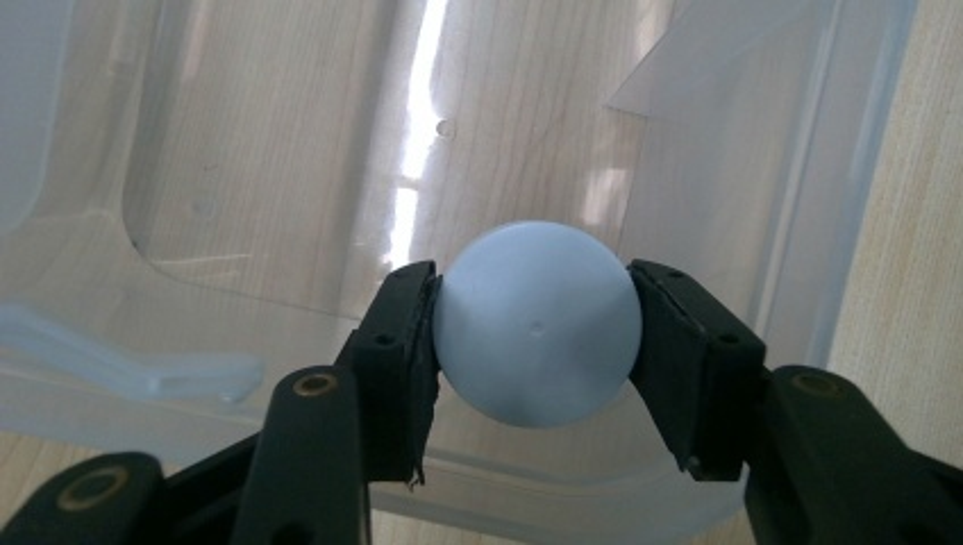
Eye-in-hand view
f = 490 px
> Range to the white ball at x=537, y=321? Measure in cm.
Roughly 8.2 cm from the viewpoint.
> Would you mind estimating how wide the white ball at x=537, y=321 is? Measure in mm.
37 mm
